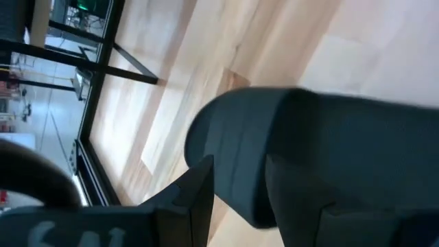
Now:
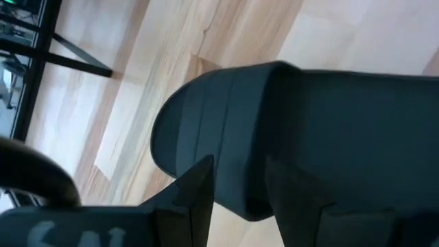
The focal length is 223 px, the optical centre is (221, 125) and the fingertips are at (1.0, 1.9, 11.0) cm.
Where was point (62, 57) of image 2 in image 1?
[118, 69]
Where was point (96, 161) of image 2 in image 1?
[142, 156]
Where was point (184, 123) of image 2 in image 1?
[210, 134]
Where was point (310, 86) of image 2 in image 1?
[324, 109]
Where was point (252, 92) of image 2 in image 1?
[266, 114]
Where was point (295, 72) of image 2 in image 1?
[311, 95]
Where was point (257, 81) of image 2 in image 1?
[272, 102]
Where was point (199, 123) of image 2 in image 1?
[222, 136]
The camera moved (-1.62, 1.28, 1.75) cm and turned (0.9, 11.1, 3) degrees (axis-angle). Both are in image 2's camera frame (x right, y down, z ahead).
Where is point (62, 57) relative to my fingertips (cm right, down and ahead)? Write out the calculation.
Match in image 1: (118, 69)
Lens distortion: small
With the camera's turn undone = (118, 69) rotated by (-0.9, -11.1, -3) degrees = (57, 73)
Parallax in y = 73 − 57 = 16 px
Pixels from centre = 73 − 125 = -52 px
Depth = (focal length × move down − pixels from centre × move ahead) / parallax = (223 × 1.28 − (-52) × 1.75) / 16 = (285.44 − (-91)) / 16 = 376.44 / 16 = 23.5 cm
Right of the camera = (x − centre x) × depth / focal length = (62 − 221) × 23.5 / 223 = -16.8 cm
Down from the camera = (y − centre y) × depth / focal length = (57 − 125) × 23.5 / 223 = -7.2 cm
Offset = (right, down, depth) − fingertips = (-16.8, -7.2, 23.5) − (1.0, 1.9, 11.0) = (-17.8, -9.1, 12.5) cm
If I closed now, would that point be between the fingertips? no
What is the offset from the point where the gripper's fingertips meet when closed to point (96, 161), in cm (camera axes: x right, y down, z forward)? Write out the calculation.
Match in image 1: (142, 156)
Lens distortion: small
With the camera's turn undone = (142, 156) rotated by (-0.9, -11.1, -3) degrees = (91, 168)
Parallax in y = 168 − 161 = 7 px, too small to triangulate
Depth by eye ≈ 29.9 cm
Right of the camera ≈ -16.9 cm
Down from the camera ≈ 4.9 cm
Offset = (right, down, depth) − fingertips = (-16.9, 4.9, 29.9) − (1.0, 1.9, 11.0) = (-17.9, 3.0, 18.9) cm
If I closed now, would that point be between the fingertips? no
